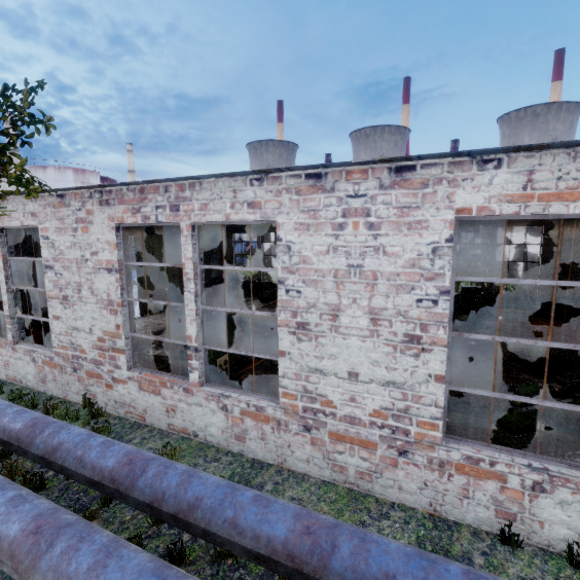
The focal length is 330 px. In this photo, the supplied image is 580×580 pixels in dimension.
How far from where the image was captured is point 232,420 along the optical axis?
6242 mm

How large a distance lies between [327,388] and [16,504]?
3903mm

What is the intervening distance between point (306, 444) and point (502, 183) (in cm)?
483

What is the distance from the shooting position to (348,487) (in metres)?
5.41

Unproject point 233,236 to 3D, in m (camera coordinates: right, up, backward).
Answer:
(-3.43, 3.36, -20.28)

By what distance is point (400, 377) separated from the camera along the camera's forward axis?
4755 millimetres

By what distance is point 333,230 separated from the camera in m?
4.81

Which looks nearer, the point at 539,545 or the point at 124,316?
the point at 539,545

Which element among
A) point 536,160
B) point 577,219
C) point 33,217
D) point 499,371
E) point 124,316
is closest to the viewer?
point 536,160

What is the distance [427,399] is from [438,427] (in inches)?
16.3

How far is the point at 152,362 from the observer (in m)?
10.4

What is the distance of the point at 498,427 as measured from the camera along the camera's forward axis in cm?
534

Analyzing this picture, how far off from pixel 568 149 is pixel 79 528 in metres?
6.41

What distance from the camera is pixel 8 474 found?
226 inches

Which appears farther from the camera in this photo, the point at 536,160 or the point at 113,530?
the point at 113,530

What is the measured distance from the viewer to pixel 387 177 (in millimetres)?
4367

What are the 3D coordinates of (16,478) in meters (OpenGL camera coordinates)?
(-4.60, -3.17, -5.81)

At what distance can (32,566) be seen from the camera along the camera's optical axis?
10.2 feet

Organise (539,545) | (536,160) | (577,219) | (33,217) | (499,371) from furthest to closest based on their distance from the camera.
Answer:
1. (577,219)
2. (499,371)
3. (33,217)
4. (539,545)
5. (536,160)

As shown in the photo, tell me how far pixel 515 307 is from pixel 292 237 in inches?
488

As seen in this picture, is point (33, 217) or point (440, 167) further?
point (33, 217)

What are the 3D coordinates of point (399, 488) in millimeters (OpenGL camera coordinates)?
(1662, -2997, -5052)

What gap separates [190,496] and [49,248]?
686cm
